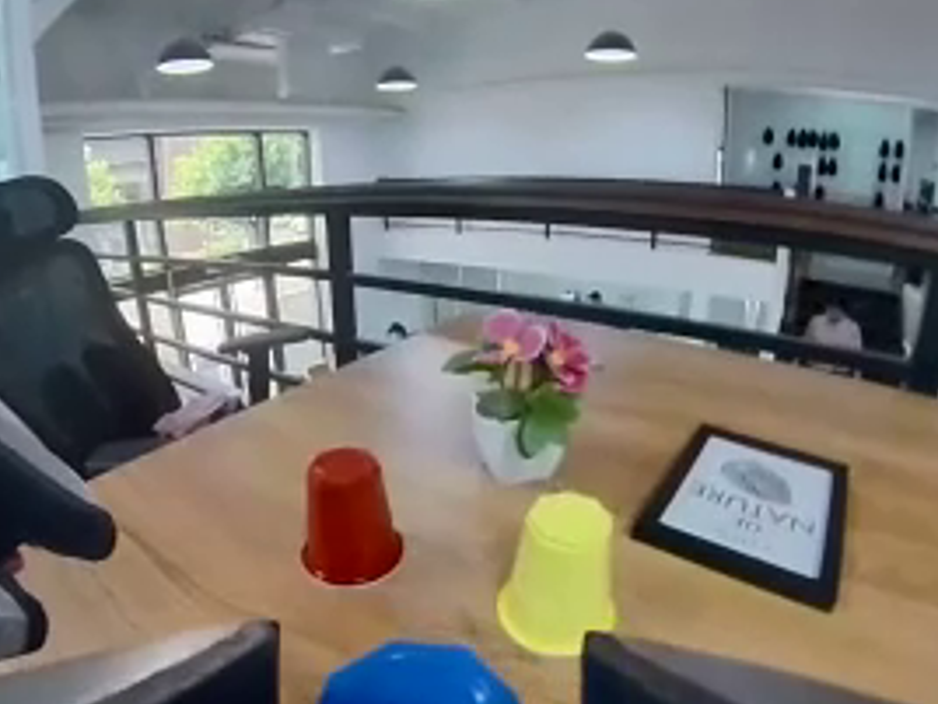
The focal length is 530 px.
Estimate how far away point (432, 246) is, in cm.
688.3
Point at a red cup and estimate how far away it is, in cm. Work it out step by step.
Position in the image: (355, 544)
Edge pixels: (351, 450), (351, 583)
Span in the image = 583 − 450 = 133 px
True span ≈ 9.1 cm
Depth = focal length × true span / span in the image = 530 × 9.1 / 133 = 36.3 cm
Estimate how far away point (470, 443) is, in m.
0.519
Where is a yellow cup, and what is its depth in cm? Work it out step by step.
Position in the image: (554, 593)
Edge pixels: (512, 574), (610, 574)
Span in the image = 610 − 512 = 98 px
True span ≈ 5.6 cm
Depth = focal length × true span / span in the image = 530 × 5.6 / 98 = 30.3 cm
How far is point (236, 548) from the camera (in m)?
0.377
